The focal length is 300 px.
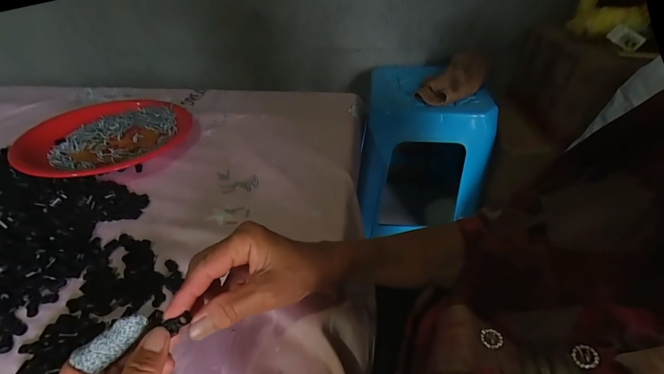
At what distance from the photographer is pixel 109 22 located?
0.798 metres

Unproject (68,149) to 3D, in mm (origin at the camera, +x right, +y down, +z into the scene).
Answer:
(-434, -62, 485)

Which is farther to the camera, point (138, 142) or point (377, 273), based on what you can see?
point (138, 142)

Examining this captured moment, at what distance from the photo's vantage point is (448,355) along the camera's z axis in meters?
0.175

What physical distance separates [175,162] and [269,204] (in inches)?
7.83

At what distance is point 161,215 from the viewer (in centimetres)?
40.2

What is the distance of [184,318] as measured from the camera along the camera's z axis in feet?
0.722

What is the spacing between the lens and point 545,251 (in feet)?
0.643

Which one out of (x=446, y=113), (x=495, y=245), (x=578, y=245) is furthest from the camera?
(x=446, y=113)

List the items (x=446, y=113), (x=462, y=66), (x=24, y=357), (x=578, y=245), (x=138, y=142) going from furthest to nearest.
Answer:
(x=462, y=66), (x=446, y=113), (x=138, y=142), (x=24, y=357), (x=578, y=245)

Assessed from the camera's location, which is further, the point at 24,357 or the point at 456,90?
the point at 456,90

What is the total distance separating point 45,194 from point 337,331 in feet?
1.391

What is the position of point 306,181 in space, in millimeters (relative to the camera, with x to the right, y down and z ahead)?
(-39, -9, 459)

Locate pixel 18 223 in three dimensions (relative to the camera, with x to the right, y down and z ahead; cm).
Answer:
(-39.0, 4.5, 36.6)

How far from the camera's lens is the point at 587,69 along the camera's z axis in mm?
619

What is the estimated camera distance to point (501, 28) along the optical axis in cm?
76.0

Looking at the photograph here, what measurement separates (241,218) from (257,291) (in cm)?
18.6

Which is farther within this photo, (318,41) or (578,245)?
(318,41)

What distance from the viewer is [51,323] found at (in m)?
0.297

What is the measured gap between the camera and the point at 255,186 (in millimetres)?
443

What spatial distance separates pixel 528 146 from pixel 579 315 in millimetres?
653

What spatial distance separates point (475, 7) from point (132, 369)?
1.066m

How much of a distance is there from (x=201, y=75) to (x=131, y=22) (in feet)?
0.716
